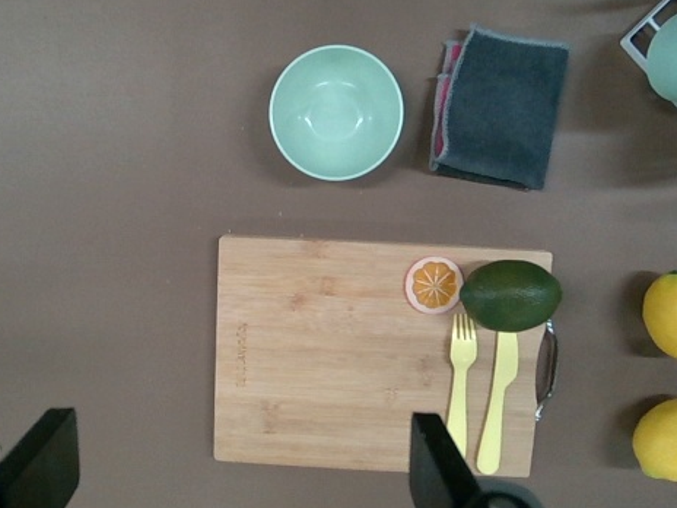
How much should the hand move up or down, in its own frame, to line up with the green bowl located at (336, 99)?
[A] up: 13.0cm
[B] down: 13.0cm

[A]

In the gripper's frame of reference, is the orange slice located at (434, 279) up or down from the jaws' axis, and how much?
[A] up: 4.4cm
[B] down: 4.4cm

[B]

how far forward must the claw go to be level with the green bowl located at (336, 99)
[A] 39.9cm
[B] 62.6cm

[A]

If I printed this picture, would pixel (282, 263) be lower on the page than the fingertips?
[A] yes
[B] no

[B]

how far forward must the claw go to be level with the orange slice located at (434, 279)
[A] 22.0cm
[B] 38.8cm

[B]

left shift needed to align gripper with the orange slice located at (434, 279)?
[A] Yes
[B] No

[B]

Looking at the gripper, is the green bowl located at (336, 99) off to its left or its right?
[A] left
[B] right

[B]

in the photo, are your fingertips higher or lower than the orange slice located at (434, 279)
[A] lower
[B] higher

[A]

